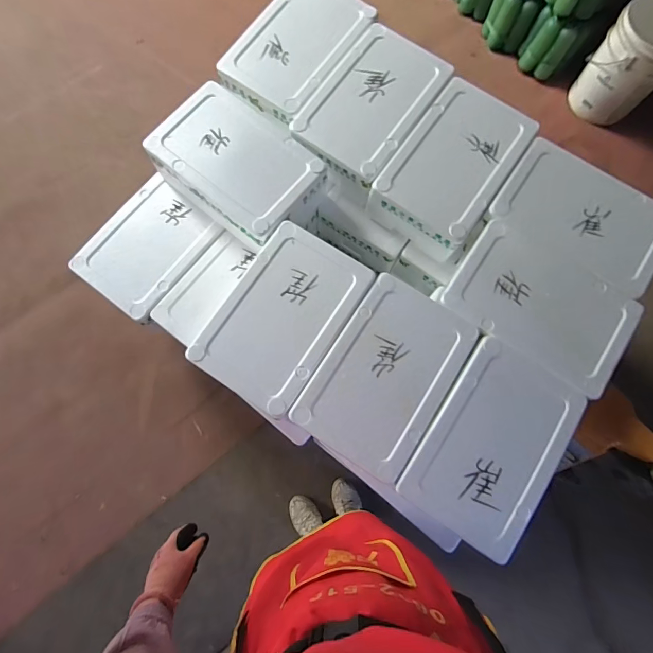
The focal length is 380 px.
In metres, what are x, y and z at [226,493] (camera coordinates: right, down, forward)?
(-0.357, 0.594, 1.329)

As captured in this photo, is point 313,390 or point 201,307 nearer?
point 313,390

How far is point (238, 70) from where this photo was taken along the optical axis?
3.516 ft

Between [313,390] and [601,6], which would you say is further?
[601,6]

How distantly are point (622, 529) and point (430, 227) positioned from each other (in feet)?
3.938

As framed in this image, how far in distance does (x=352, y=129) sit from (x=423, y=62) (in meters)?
0.273

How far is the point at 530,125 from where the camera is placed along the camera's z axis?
1.035 m

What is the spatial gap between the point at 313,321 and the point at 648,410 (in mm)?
1536

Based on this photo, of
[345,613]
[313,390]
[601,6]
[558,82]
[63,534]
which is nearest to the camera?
[345,613]

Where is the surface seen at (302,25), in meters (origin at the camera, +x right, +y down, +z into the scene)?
(-0.067, -0.836, 1.091)

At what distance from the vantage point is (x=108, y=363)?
1.431 m

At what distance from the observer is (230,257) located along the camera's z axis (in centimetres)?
108.4

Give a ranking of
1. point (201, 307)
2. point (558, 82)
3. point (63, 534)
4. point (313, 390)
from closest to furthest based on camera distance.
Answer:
point (313, 390) < point (201, 307) < point (63, 534) < point (558, 82)

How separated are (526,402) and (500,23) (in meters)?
1.681

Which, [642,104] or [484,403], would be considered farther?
[642,104]

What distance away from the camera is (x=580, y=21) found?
148.9 centimetres

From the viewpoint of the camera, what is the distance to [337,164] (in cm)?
102.7

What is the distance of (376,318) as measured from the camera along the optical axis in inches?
35.94

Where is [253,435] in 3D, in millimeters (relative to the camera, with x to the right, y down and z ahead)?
(-268, 399, 1378)

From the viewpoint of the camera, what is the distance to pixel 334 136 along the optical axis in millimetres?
1034

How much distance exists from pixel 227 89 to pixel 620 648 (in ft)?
6.858

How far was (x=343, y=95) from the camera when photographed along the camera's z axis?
1056 mm

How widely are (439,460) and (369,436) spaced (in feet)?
0.523
